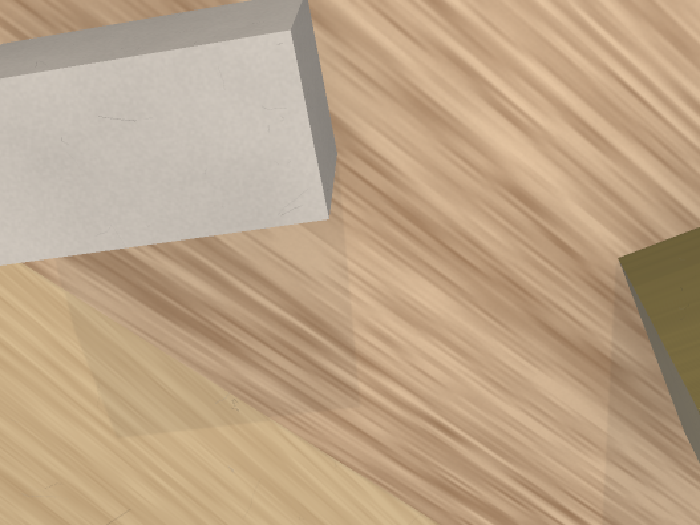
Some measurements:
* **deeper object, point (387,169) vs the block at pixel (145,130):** Point (387,169)
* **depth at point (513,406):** 7.6 inches
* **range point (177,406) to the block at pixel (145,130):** 3.4 inches
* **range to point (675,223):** 6.6 inches
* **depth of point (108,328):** 7.4 inches
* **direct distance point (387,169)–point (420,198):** 0.4 inches
